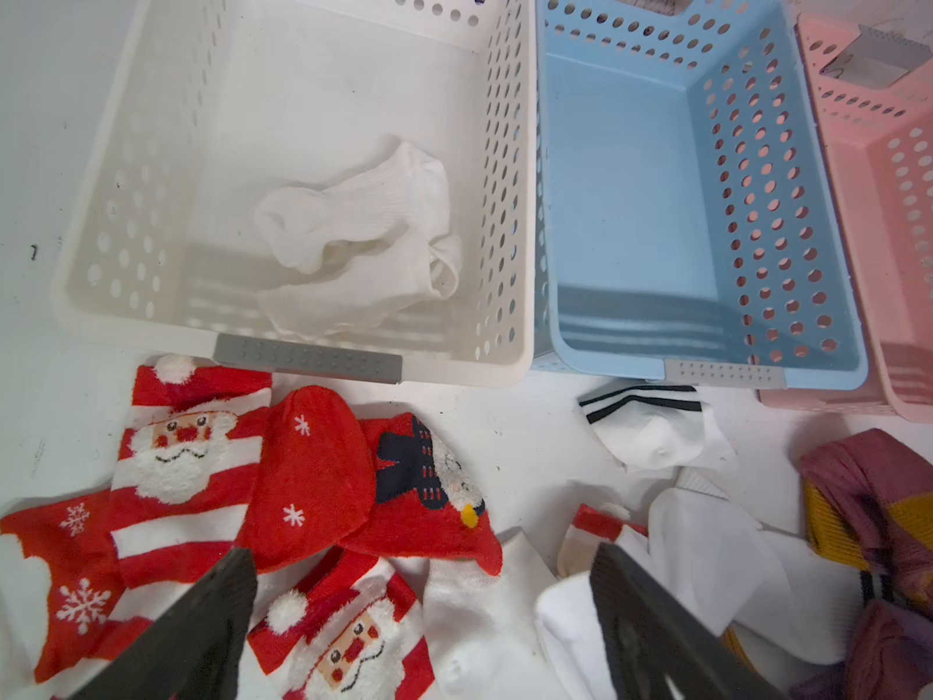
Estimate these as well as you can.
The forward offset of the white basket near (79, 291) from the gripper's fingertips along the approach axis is 9 centimetres.
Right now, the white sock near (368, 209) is 20 centimetres from the gripper tips.
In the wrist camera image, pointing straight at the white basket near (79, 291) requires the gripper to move up.
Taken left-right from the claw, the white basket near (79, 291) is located 14 centimetres left.
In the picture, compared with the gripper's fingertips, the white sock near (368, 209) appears higher.
